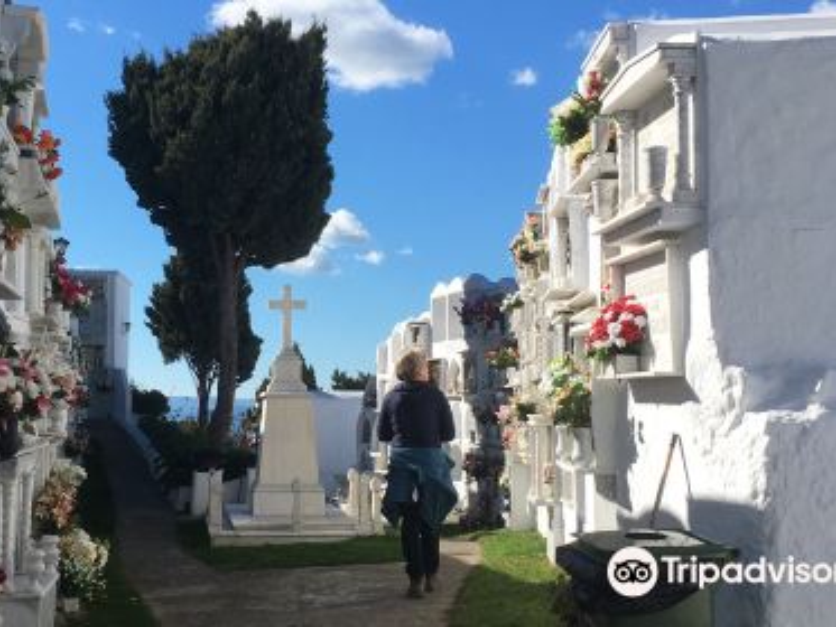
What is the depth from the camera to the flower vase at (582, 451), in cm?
952.0
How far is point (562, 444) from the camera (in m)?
10.305
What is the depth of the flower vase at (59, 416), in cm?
1175.0
